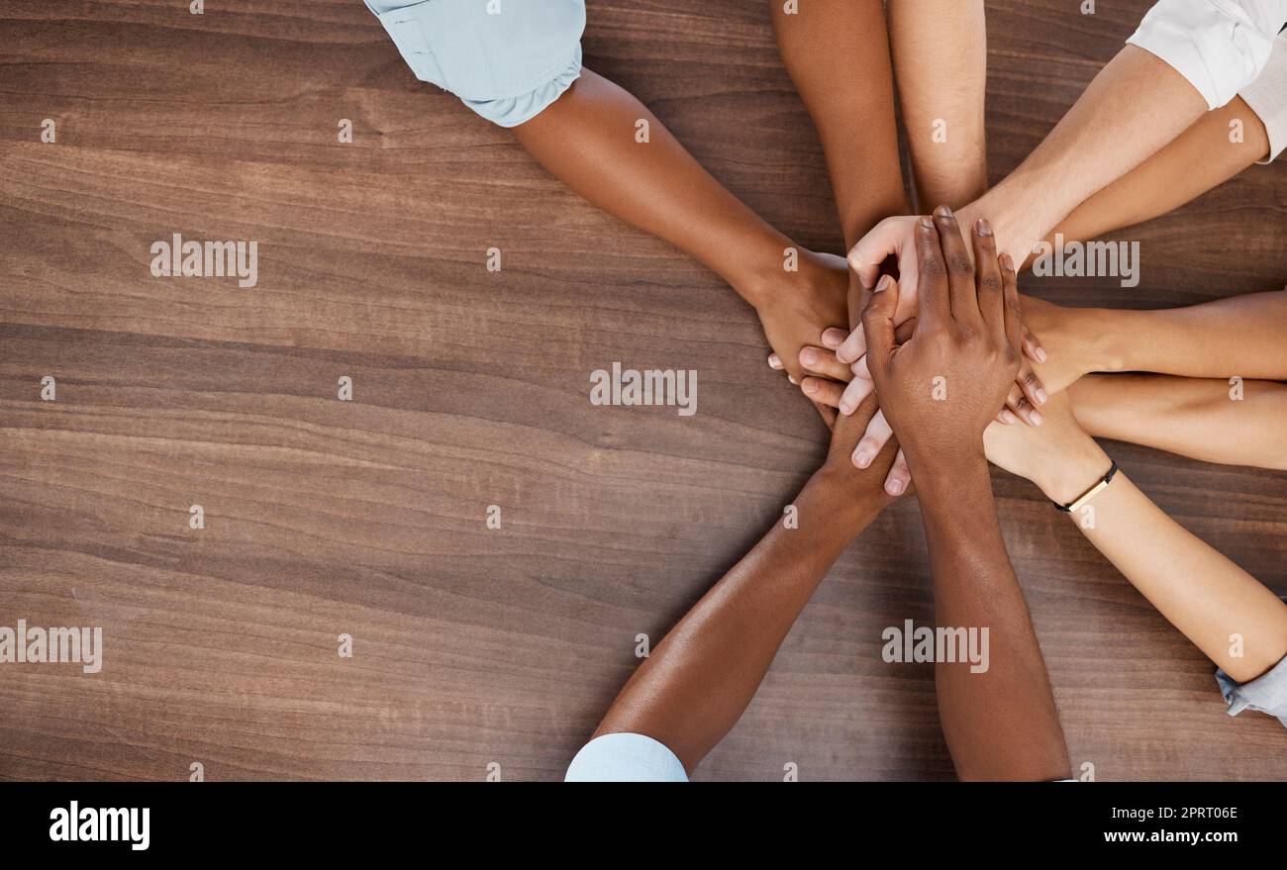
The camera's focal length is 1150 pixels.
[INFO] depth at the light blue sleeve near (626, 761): 0.933 metres
